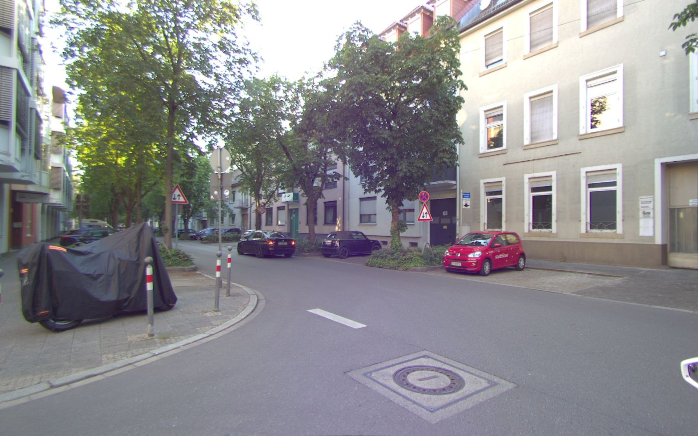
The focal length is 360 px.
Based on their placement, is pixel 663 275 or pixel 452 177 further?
pixel 452 177

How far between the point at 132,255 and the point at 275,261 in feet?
32.4

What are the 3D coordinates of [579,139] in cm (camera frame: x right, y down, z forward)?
(952, -327, 1498)

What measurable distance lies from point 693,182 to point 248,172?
2531 cm

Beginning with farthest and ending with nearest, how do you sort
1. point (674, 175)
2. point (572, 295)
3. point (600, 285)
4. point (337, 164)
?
1. point (337, 164)
2. point (674, 175)
3. point (600, 285)
4. point (572, 295)

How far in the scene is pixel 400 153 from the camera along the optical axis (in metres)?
15.4

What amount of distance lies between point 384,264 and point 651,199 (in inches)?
393

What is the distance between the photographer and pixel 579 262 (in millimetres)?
13981

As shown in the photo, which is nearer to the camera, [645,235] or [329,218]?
[645,235]

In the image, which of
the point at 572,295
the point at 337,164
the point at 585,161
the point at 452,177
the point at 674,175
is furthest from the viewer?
the point at 337,164

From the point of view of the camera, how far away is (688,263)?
1265 centimetres

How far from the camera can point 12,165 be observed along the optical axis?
1221cm

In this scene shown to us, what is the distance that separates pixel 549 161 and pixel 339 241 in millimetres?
10656

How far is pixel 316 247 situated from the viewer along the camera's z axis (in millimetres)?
21288

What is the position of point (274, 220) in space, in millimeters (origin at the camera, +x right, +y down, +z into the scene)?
(-8545, -12, 39443)

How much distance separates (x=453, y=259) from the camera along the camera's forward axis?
1239 centimetres

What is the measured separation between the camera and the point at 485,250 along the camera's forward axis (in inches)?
484

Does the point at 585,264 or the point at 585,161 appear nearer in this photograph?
the point at 585,264

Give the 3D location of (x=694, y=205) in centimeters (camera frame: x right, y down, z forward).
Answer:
(1197, -50, 1251)

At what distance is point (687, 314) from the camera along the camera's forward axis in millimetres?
6496

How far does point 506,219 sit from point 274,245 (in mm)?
11650

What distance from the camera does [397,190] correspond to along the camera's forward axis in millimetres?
15307

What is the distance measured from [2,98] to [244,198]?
36939mm
